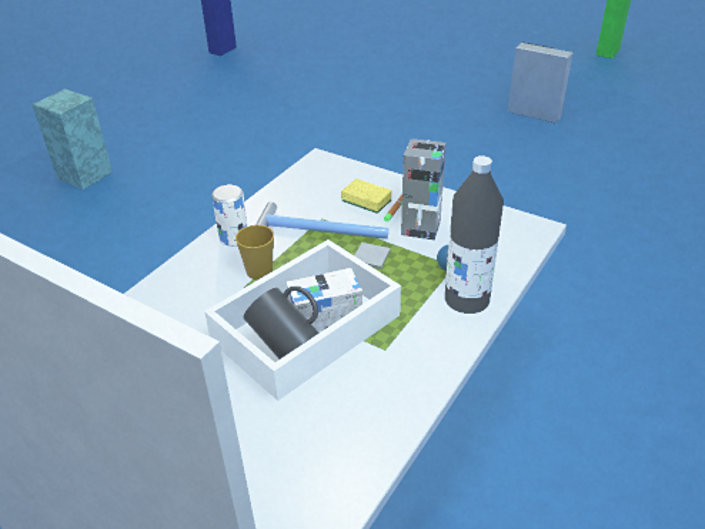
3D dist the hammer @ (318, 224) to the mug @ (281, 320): 0.40 m.
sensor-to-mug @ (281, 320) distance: 1.19 m.
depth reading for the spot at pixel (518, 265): 1.45 m.
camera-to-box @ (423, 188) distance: 1.44 m.
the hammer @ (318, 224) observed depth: 1.53 m.
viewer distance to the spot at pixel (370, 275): 1.33 m.
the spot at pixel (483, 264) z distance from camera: 1.26 m.
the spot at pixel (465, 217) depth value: 1.20 m.
